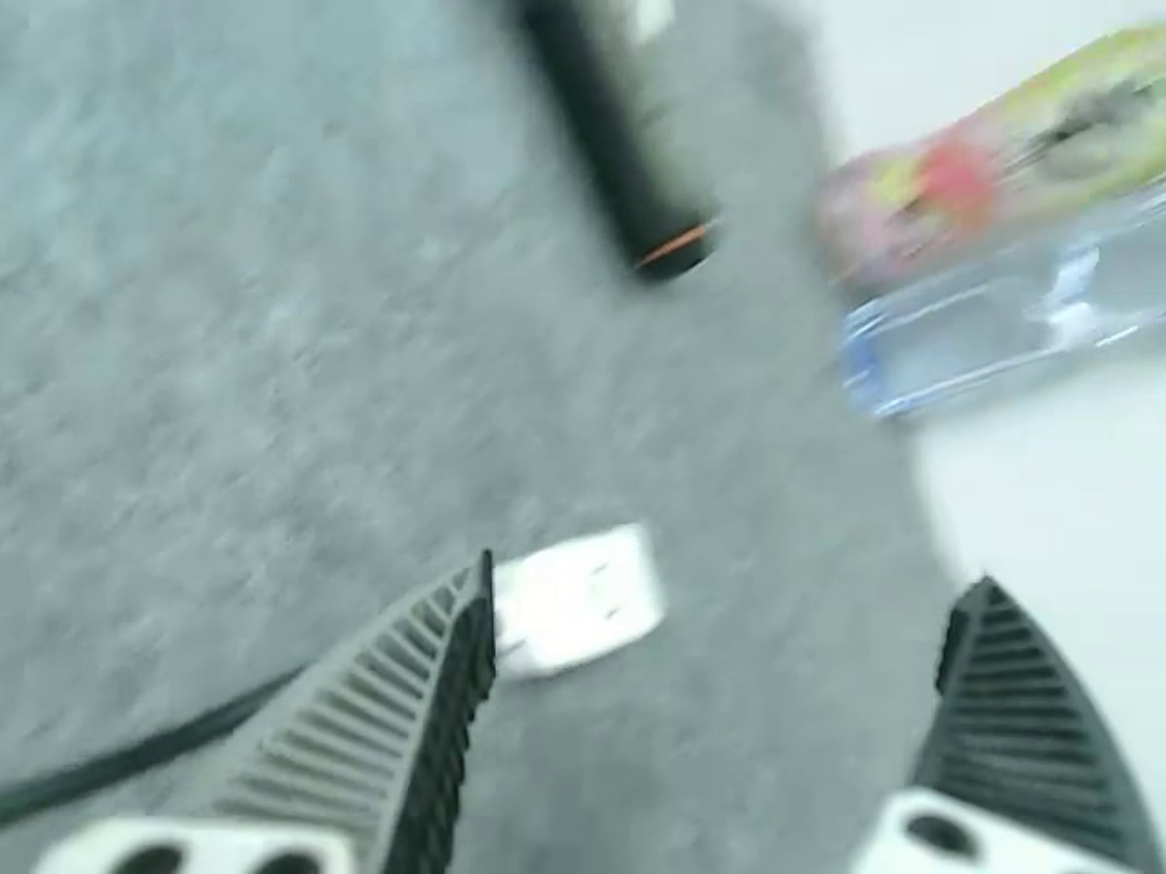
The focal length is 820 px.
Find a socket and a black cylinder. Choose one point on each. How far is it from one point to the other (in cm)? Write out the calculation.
Socket: at (574, 598), depth: about 20.9 cm
Black cylinder: at (611, 128), depth: about 28.4 cm
Difference in the image plane: about 14.8 cm
Depth difference = 28.4 - 20.9 = 7.5 cm
Straight-line distance = sqrt(difference in the image plane^2 + depth difference^2) = sqrt(14.8^2 + 7.5^2) = 16.6 cm
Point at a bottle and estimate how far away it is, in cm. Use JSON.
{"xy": [975, 323], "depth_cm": 41.6}
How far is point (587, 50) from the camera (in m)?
0.281
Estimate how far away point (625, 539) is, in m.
0.232
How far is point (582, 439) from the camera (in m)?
0.261
